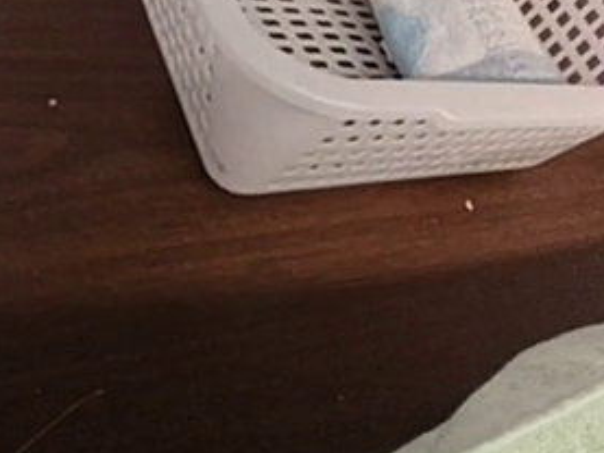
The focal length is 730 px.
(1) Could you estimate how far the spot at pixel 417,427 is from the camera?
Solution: It's 275 millimetres away.
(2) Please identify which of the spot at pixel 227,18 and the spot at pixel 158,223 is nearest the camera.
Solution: The nearer one is the spot at pixel 227,18.
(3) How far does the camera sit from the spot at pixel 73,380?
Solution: I'd say 230 millimetres.
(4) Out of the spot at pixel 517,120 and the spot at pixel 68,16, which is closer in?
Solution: Looks like the spot at pixel 517,120.
